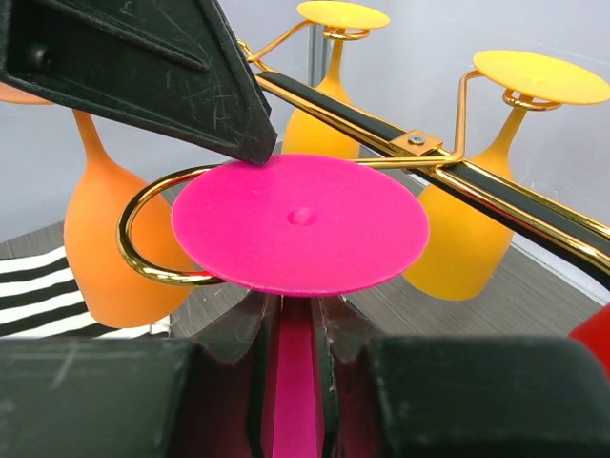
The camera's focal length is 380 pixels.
**Question:** How far back from the lens is pixel 370,349? Measure in centimetres.
**Answer:** 3.9 cm

**Question:** How far does pixel 248,156 lie from the point of view of this shot? Measure in centimetres.
**Answer:** 13.2 cm

**Question:** Tell me whether pixel 13,170 is closer to the camera than pixel 223,256.
**Answer:** no

**Question:** Depth to pixel 517,266, please. Measure in centimetres.
**Answer:** 48.3 cm

**Question:** Kindly provide the distance between pixel 517,266 and pixel 370,349. Measure in centimetres.
**Answer:** 52.3 cm

**Question:** How far off is pixel 74,124 from whoever took this picture? Measure in centimetres.
**Answer:** 52.6 cm

**Question:** i need the depth for pixel 404,148
Measure in centimetres.
**Answer:** 15.8 cm

